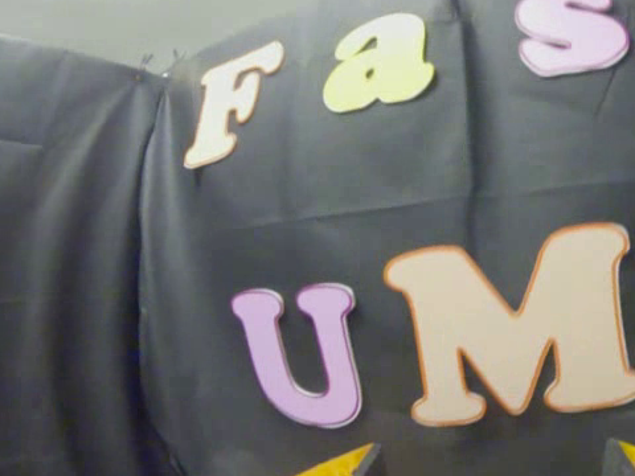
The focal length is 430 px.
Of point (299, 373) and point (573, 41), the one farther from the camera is point (299, 373).
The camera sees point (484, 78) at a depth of 24.8 inches.
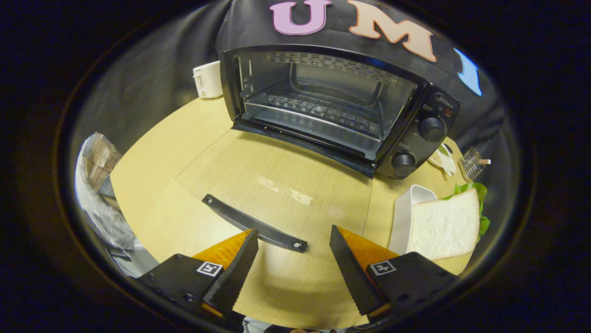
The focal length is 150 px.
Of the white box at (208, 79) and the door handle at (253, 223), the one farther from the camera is the white box.
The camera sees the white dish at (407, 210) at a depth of 6.3 inches.
